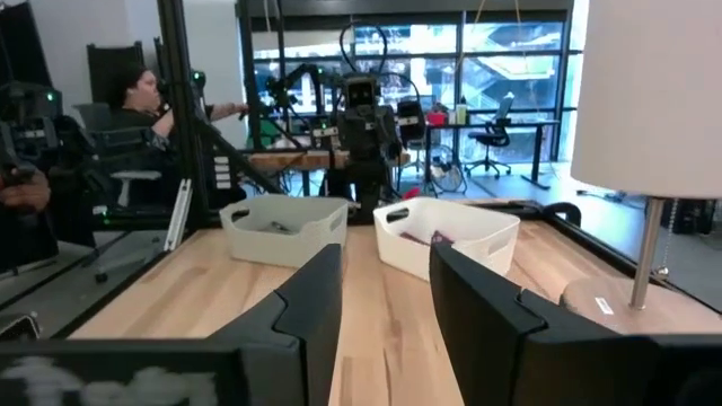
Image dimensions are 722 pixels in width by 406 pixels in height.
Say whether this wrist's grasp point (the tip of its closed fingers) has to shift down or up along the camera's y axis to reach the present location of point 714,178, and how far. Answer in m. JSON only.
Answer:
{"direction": "up", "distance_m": 0.035}

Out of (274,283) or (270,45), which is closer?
(274,283)

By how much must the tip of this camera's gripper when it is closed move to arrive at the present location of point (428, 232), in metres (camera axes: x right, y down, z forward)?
(0.110, 0.037, 0.534)

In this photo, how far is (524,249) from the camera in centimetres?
62.6

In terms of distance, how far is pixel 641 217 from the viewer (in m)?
3.22

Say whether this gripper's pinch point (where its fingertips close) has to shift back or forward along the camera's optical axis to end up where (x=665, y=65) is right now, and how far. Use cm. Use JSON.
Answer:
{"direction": "forward", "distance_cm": 17.6}

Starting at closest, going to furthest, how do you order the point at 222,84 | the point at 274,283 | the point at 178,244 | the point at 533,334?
the point at 533,334, the point at 274,283, the point at 178,244, the point at 222,84

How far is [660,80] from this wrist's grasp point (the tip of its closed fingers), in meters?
0.31

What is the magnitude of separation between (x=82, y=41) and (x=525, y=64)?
4.61 metres

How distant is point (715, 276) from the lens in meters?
2.15

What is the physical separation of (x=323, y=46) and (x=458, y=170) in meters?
2.03

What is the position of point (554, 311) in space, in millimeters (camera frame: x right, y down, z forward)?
(36, 21, 68)

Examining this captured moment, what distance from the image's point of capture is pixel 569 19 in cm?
421.1

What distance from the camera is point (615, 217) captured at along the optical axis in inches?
127.83

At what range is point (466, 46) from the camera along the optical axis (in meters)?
4.23

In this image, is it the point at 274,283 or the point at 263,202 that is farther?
the point at 263,202

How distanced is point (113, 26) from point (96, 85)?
1.837 feet

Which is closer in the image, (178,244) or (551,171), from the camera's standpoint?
(178,244)

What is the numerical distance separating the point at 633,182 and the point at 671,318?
0.537 feet

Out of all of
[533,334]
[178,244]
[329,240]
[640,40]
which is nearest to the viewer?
[533,334]

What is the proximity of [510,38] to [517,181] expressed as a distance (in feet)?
5.43

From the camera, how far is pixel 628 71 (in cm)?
30.7

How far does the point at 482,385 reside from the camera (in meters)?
0.08

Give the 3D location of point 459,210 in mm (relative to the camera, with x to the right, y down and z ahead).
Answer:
(167, 16, 608)

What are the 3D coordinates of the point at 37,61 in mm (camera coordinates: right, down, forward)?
(-2923, -1268, 3310)

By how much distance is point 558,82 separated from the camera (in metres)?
4.37

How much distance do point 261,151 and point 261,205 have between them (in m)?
1.22
